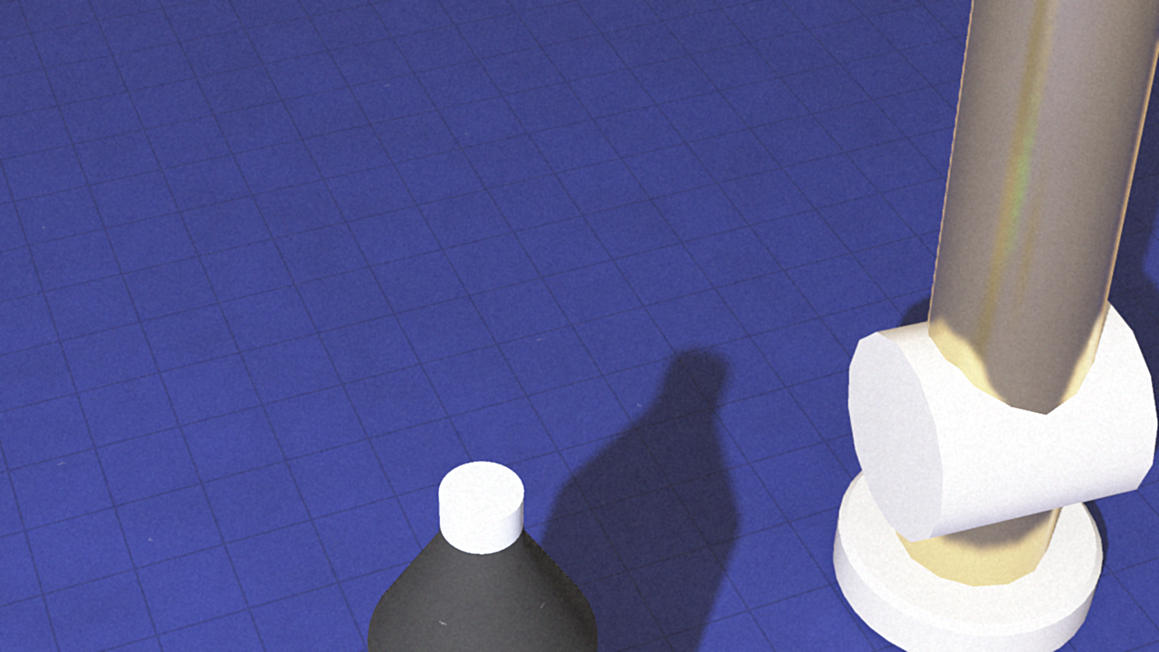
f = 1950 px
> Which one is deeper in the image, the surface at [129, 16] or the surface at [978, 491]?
surface at [129, 16]
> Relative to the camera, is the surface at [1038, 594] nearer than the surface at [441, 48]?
Yes
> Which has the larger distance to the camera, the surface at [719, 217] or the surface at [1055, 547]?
surface at [719, 217]
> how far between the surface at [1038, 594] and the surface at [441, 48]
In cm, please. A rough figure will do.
66
